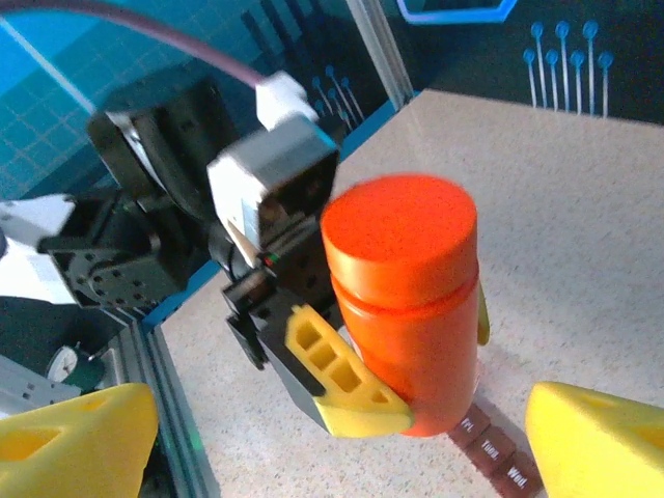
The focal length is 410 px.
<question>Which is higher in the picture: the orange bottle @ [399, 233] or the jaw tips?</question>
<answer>the orange bottle @ [399, 233]</answer>
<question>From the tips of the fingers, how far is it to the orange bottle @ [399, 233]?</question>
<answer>0.055 meters</answer>
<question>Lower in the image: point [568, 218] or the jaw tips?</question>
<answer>the jaw tips</answer>
